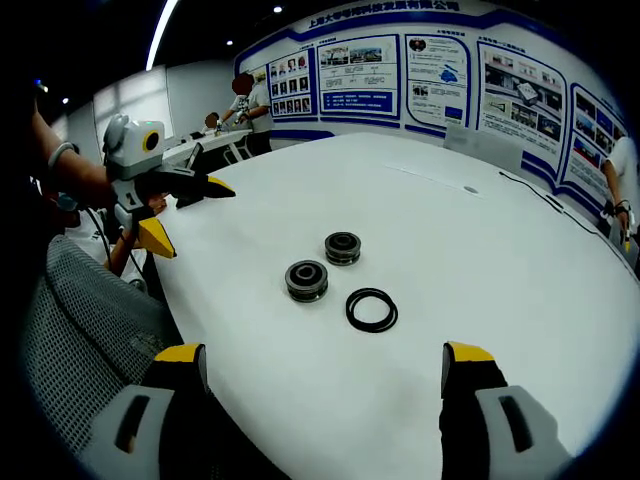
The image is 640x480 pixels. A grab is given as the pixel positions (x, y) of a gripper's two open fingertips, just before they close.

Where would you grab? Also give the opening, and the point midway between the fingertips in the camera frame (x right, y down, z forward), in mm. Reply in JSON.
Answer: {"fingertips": [[316, 251], [369, 252]], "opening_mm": 63, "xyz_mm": [23, 6, 251]}

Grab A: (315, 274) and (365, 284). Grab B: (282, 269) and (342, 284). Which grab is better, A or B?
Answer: B

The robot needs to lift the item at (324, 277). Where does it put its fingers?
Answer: [[276, 288], [338, 280]]

